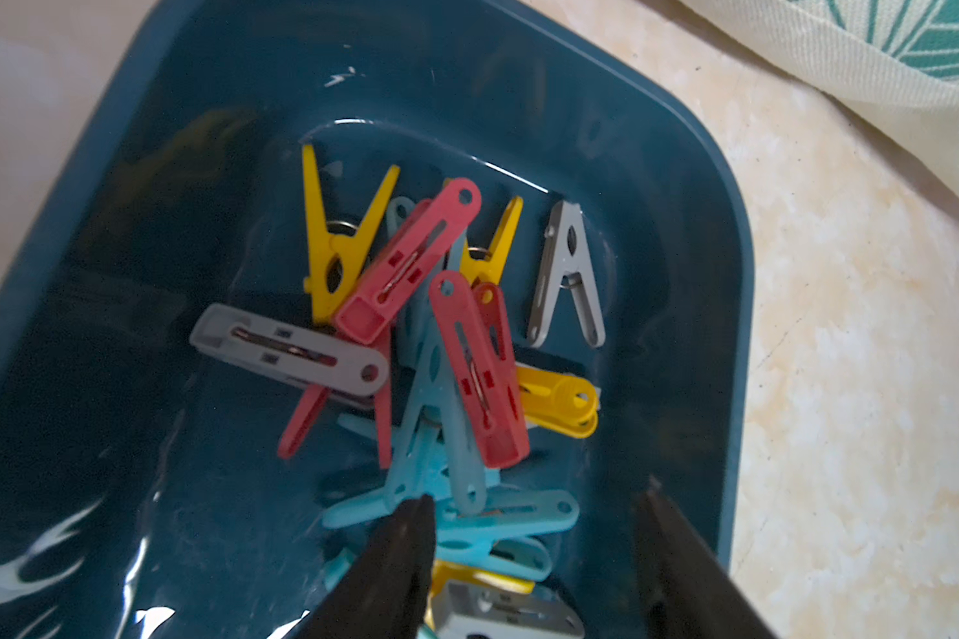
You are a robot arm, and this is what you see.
The arm brings its fingertips to the grey clothespin at pixel column 566, row 269 by translating the gripper 1cm to the right, 1cm up and 9cm forward.
Taken left-right from the claw, the red clothespin at pixel column 471, row 313 is located 2cm to the left.
The lateral move that lines the hand up with the pillow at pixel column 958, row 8 is 14cm to the right.
The along-axis distance from the fingertips to the red clothespin at pixel column 471, row 313 works out to 5cm.
Seen from the wrist camera, the pillow sits off the gripper axis vertically, at 10cm up.
From the end effector fingertips to the yellow clothespin at pixel column 557, row 396 it is 5cm.
